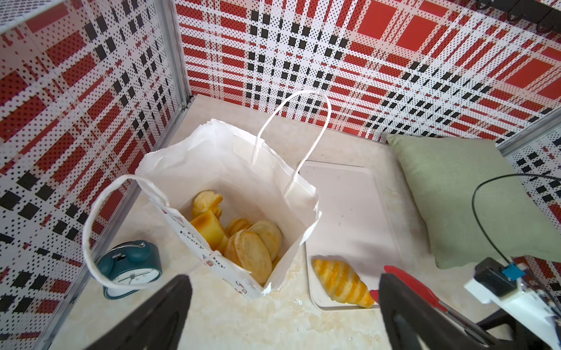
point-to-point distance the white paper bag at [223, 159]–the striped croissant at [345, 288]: 356 mm
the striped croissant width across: 76 mm
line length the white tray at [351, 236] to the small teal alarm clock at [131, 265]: 489 mm
